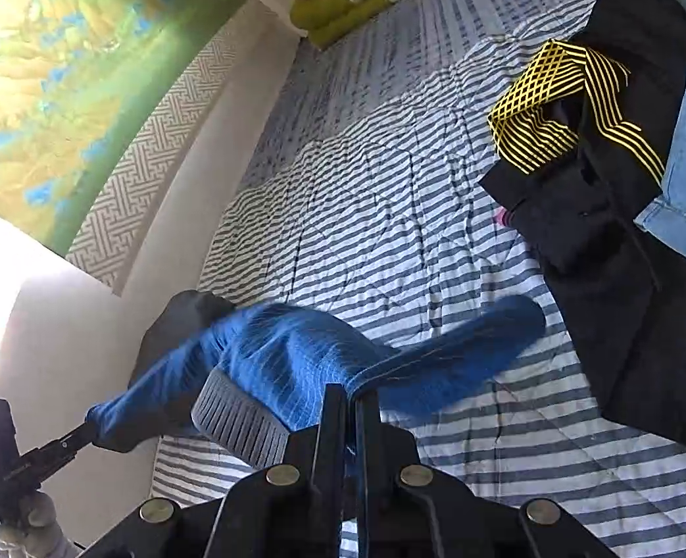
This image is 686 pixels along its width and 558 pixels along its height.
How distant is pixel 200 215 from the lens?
1.07 meters

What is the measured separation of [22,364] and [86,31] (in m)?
0.95

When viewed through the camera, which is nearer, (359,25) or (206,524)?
(206,524)

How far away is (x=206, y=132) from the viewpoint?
115.0cm

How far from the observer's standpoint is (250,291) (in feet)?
2.62

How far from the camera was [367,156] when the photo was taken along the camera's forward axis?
2.321 feet

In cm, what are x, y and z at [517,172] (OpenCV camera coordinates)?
(18.6, -11.5, 39.4)

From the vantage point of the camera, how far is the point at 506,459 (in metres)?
0.31

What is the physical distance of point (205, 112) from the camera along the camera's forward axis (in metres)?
1.15

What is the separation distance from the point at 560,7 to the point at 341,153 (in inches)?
20.63

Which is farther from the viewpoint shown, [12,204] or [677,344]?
[12,204]

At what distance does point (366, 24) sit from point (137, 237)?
103.8cm

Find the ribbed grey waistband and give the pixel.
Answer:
[235,418]

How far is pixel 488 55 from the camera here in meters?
0.60

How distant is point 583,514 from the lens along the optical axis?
23.6cm

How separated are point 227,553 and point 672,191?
0.38 metres

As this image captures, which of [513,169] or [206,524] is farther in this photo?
[513,169]

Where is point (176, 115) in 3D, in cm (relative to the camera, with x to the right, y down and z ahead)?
(-49.3, -48.5, 106.0)
